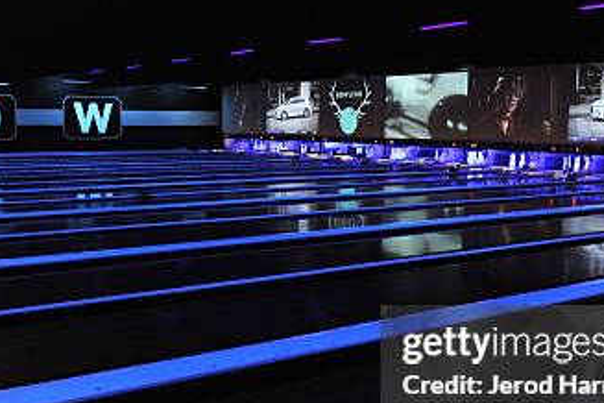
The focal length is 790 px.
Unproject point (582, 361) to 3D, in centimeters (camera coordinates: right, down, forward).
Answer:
(103, 59, 289)

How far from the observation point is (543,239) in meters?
5.70

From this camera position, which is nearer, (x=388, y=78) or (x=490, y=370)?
(x=490, y=370)

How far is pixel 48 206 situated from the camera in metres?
7.27

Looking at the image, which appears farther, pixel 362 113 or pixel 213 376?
pixel 362 113

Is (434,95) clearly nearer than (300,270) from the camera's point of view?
No

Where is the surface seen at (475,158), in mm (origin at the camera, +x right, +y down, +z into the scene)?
(2648, -657, 12132)

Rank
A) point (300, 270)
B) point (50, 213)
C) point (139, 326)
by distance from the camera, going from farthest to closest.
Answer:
1. point (50, 213)
2. point (300, 270)
3. point (139, 326)

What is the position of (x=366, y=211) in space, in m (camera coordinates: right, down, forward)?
(0.57, 0.09, 6.98)

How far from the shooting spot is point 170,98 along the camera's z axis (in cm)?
1802

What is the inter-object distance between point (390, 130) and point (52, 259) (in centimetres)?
931

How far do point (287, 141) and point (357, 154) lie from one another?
2351 millimetres

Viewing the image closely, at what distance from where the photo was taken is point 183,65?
11.2 meters

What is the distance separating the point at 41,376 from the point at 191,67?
9.18 metres

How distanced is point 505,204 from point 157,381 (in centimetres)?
561

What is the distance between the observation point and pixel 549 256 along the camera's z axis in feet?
17.0

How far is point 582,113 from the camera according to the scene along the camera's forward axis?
10.4 m

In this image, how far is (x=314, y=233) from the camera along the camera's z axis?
5801 millimetres

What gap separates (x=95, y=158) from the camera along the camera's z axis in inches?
567

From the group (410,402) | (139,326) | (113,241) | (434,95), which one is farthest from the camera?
(434,95)

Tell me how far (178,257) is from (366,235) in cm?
150

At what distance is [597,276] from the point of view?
14.6 feet

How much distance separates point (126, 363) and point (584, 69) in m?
8.84
